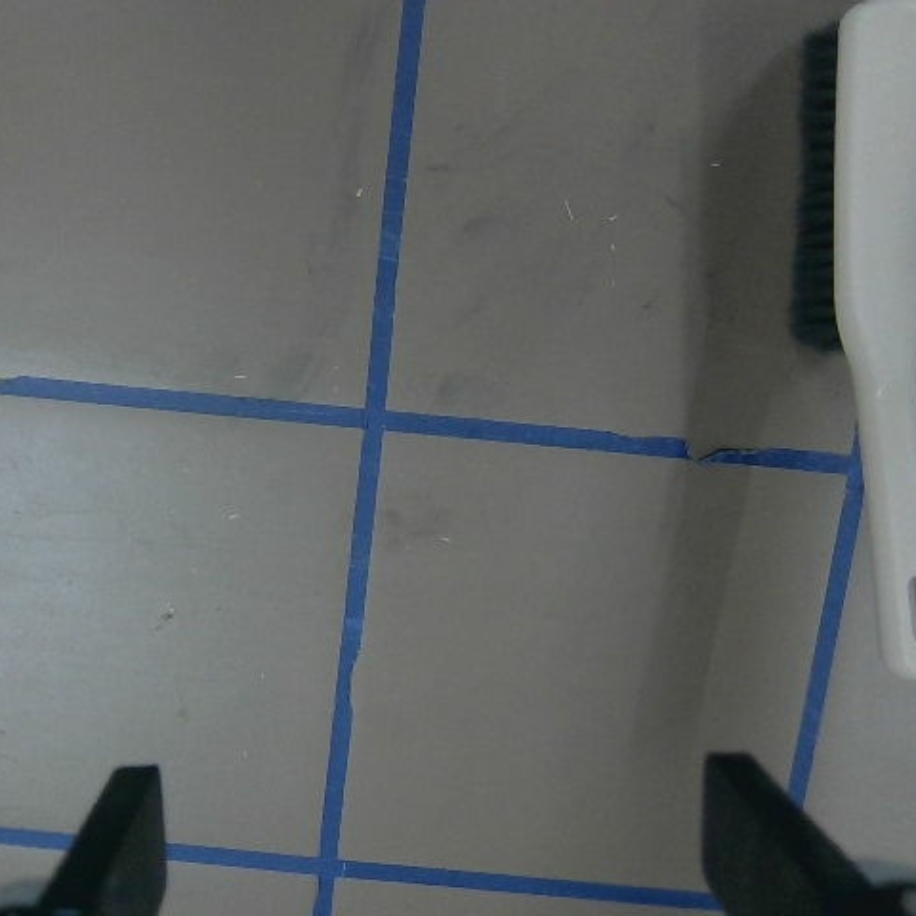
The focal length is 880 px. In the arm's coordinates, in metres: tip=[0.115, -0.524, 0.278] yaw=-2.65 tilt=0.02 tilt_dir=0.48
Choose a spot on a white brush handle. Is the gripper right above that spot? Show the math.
White brush handle: at (888, 37)
Spot straight below the gripper: (397, 523)
Error right in the image: about 0.199 m
Error up in the image: about 0.206 m
Image right, in the arm's axes = (cos(yaw), sin(yaw)) = (cos(-2.65), sin(-2.65)) = (-0.882, -0.472)
Image up, in the arm's axes = (-sin(yaw), cos(yaw)) = (0.472, -0.882)
Move = error right * image right + error up * image up = 0.199 * (-0.882, -0.472) + 0.206 * (0.472, -0.882) = (-0.078, -0.276) m
Target = tip + move = (0.115, -0.524) + (-0.078, -0.276) = (0.037, -0.800) m
Distance to move = sqrt((-0.078)^2 + (-0.276)^2) = 0.287 m
Lined up (within 0.02 m)? 0.287 >= 0.02, so no
